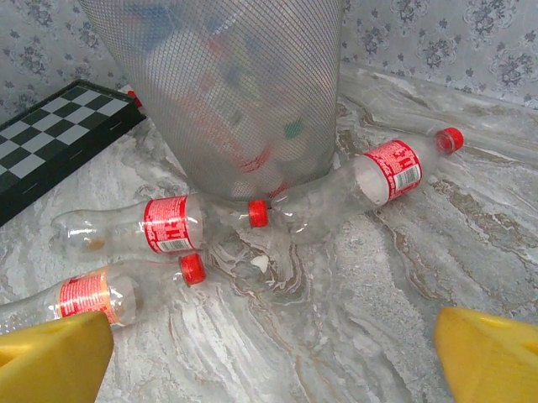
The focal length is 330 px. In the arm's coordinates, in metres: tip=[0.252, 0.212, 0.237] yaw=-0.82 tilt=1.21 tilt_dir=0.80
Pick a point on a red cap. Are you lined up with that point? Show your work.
Red cap: pixel (256, 206)
Spot straight below the gripper: below the picture
Offset right in the picture ≈ -0.037 m
Offset up in the picture ≈ 0.204 m
Picture right, in the arm's axes = (cos(yaw), sin(yaw)) = (cos(-0.82), sin(-0.82)) = (0.682, -0.731)
Picture up, in the arm's axes = (-sin(yaw), cos(yaw)) = (0.731, 0.682)
Move = offset right × picture right + offset up × picture up = -0.037 × (0.682, -0.731) + 0.204 × (0.731, 0.682) = (0.124, 0.166) m
Target = tip + move = (0.252, 0.212) + (0.124, 0.166) = (0.376, 0.378) m
Length of the move = √(0.124² + 0.166²) = 0.207 m
Lined up (within 0.02 m)? 0.207 ≥ 0.02, so no
